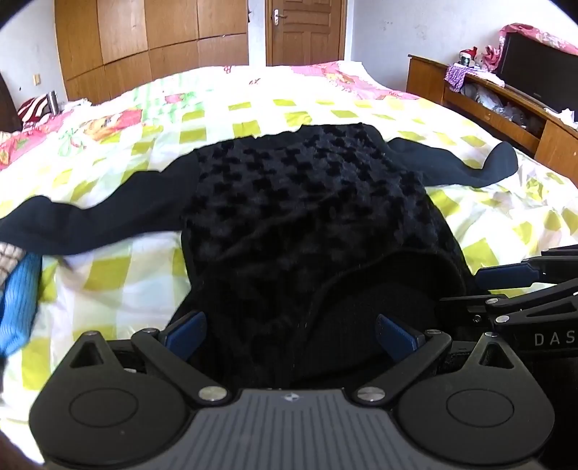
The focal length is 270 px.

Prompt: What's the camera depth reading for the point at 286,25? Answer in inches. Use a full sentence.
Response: Along the camera's viewing axis, the point at 286,25 is 79.1 in out.

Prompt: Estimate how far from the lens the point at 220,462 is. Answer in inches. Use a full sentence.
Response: The scene depth at the point at 220,462 is 1.5 in.

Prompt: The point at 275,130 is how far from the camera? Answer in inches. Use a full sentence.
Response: The distance between the lens and the point at 275,130 is 19.2 in.

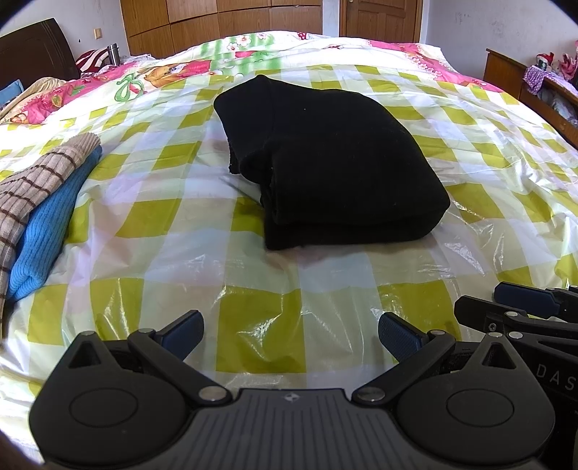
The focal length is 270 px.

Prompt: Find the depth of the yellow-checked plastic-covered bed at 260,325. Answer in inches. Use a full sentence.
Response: The yellow-checked plastic-covered bed at 260,325 has a depth from the camera of 6.2 in.

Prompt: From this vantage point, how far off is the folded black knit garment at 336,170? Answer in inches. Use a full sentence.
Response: The camera sees the folded black knit garment at 336,170 at a depth of 6.9 in.

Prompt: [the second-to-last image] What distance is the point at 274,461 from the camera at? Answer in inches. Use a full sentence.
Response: The z-distance from the camera to the point at 274,461 is 1.6 in.

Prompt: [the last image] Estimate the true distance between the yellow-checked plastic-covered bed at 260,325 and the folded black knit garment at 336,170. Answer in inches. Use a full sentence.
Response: From the yellow-checked plastic-covered bed at 260,325 to the folded black knit garment at 336,170 it is 4.4 in.

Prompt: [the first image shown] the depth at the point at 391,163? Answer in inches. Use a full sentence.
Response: Relative to the camera, the point at 391,163 sits at a depth of 14.4 in.

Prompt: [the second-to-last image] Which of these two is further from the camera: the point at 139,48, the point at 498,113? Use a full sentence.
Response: Seen from the camera, of the point at 139,48 and the point at 498,113 the further one is the point at 139,48.

